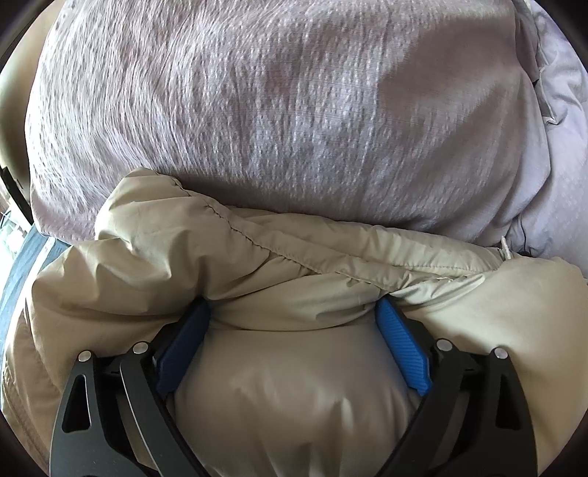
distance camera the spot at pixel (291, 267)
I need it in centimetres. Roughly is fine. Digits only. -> 11
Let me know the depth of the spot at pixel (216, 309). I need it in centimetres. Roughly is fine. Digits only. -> 11
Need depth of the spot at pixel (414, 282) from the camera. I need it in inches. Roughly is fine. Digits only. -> 4
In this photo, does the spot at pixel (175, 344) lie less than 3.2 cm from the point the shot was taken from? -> No.
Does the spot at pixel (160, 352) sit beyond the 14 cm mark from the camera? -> No.
